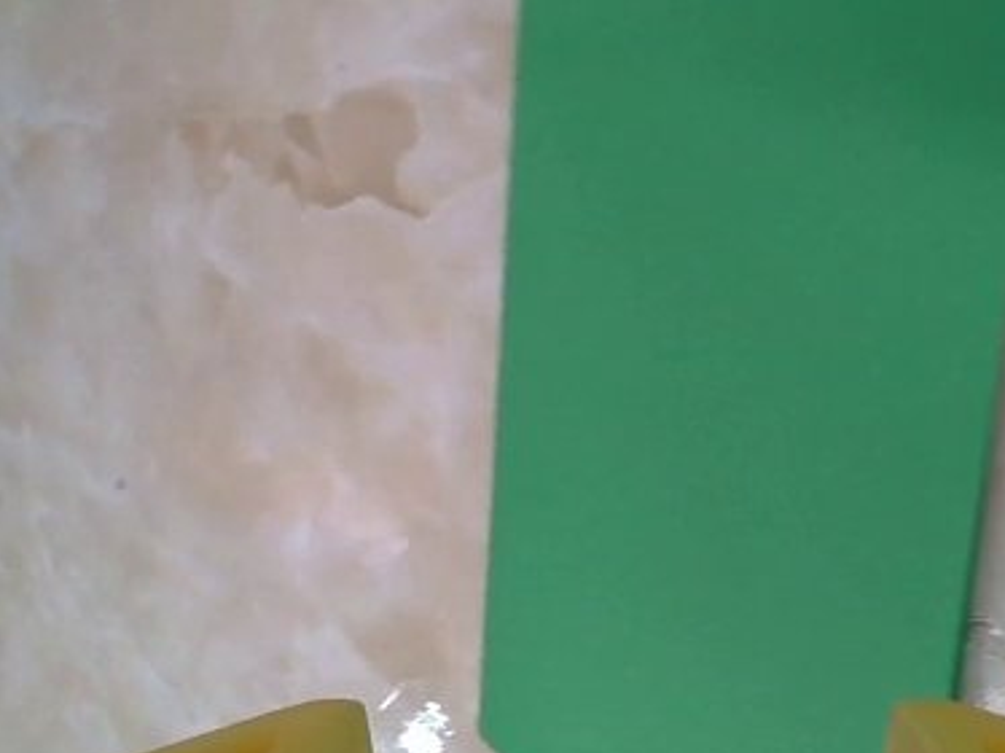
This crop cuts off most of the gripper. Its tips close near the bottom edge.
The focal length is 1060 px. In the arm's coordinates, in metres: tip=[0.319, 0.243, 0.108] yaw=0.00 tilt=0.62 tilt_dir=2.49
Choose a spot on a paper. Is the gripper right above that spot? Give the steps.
Paper: at (769, 286)
Spot straight below the gripper: (917, 513)
Error right in the image ≈ -0.027 m
Error up in the image ≈ 0.038 m
Image right, in the arm's axes = (cos(yaw), sin(yaw)) = (cos(0.00), sin(0.00)) = (1.000, 0.000)
Image up, in the arm's axes = (-sin(yaw), cos(yaw)) = (0.000, 1.000)
Move = error right × image right + error up × image up = -0.027 × (1.000, 0.000) + 0.038 × (0.000, 1.000) = (-0.027, 0.038) m
Goal = tip + move = (0.319, 0.243) + (-0.027, 0.038) = (0.292, 0.281) m
Length of the move = √((-0.027)² + 0.038²) = 0.047 m
Lined up (within 0.02 m)? 0.047 ≥ 0.02, so no
